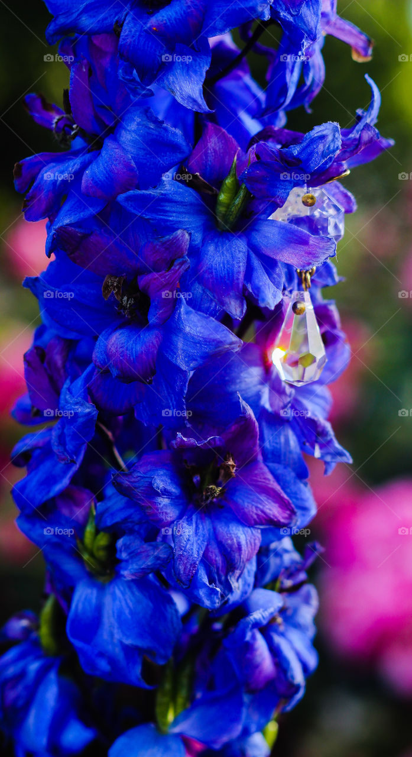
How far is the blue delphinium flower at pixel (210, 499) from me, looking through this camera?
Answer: Somewhere near 31.9 cm.
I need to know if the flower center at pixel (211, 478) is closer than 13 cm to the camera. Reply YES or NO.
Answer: NO
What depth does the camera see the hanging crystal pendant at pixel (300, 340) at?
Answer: I'd estimate 33.9 cm.
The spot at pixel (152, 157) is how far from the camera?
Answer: Somewhere near 30.8 cm.
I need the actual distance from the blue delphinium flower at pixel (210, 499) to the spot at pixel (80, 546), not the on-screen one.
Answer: Best guess: 5.6 cm.
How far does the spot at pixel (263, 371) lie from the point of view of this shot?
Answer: 33.5 cm from the camera.
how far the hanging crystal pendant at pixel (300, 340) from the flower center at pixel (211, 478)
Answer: Close to 5.6 cm.
